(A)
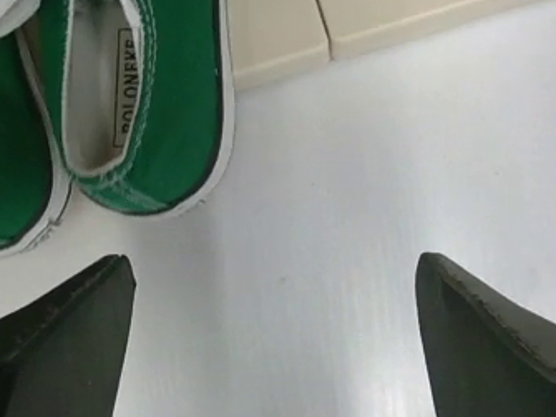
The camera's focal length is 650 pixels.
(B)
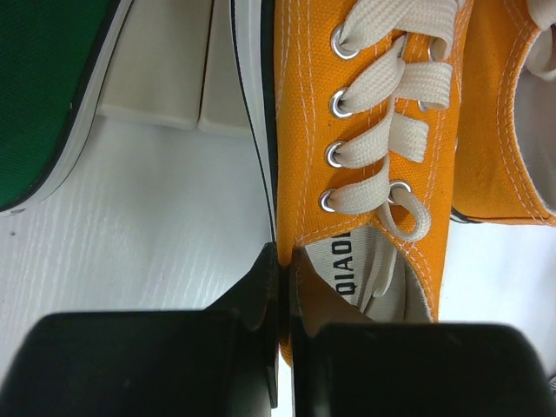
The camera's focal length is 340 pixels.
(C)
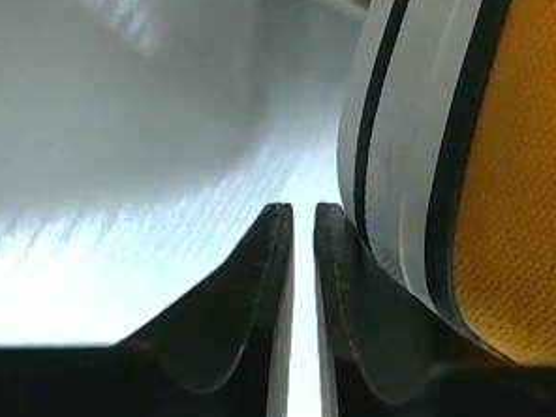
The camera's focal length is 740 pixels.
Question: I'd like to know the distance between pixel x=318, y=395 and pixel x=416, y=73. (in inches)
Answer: Pixel x=318, y=395 and pixel x=416, y=73 are 5.0 inches apart.

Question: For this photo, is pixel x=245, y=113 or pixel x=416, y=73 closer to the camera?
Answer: Comparing pixel x=245, y=113 and pixel x=416, y=73, the smaller distance from the camera belongs to pixel x=416, y=73.

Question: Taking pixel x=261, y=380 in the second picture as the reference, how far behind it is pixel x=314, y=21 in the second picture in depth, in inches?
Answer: Pixel x=314, y=21 in the second picture is farther from the camera than pixel x=261, y=380 in the second picture by 1.2 inches.

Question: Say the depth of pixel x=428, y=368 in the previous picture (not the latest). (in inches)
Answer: The z-distance from the camera to pixel x=428, y=368 in the previous picture (not the latest) is 1.2 inches.

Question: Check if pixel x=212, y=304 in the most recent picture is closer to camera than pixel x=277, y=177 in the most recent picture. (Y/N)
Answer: Y

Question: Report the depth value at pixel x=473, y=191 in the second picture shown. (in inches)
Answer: The camera is separated from pixel x=473, y=191 in the second picture shown by 6.1 inches.

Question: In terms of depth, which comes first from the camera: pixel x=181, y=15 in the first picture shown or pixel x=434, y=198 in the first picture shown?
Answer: The nearer to the camera, of pixel x=181, y=15 in the first picture shown and pixel x=434, y=198 in the first picture shown, is pixel x=181, y=15 in the first picture shown.

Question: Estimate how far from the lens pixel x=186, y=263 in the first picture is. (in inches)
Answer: In camera coordinates, pixel x=186, y=263 in the first picture has a depth of 11.7 inches.

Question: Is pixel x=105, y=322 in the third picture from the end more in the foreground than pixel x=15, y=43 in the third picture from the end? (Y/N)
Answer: Y

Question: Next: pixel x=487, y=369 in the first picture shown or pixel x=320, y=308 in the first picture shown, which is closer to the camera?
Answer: Of pixel x=487, y=369 in the first picture shown and pixel x=320, y=308 in the first picture shown, the one in front from the camera's view is pixel x=487, y=369 in the first picture shown.

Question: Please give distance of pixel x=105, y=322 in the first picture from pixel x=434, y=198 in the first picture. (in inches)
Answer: The 3D distance between pixel x=105, y=322 in the first picture and pixel x=434, y=198 in the first picture comes to 7.6 inches.

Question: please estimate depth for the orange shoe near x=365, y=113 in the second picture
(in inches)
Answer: The depth of the orange shoe near x=365, y=113 in the second picture is 4.1 inches.

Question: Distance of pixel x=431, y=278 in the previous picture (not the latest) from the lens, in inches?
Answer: Looking through the camera, pixel x=431, y=278 in the previous picture (not the latest) is about 5.0 inches away.

